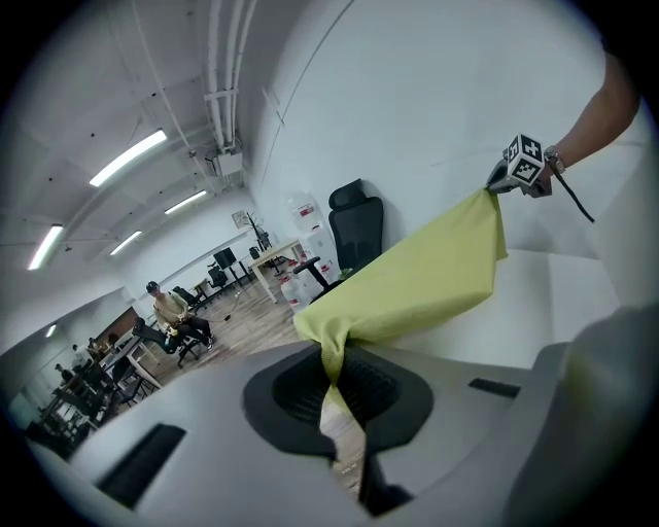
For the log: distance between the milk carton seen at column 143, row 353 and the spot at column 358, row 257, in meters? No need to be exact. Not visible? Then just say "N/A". N/A
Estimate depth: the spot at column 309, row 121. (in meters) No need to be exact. About 1.0 meters from the camera.
